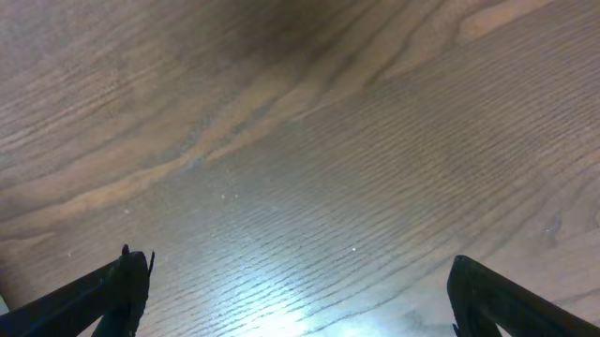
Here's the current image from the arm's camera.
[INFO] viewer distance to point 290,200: 0.247 m
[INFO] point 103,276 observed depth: 0.076 m
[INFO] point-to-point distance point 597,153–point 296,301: 0.271 m
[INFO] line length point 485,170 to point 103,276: 0.262 m
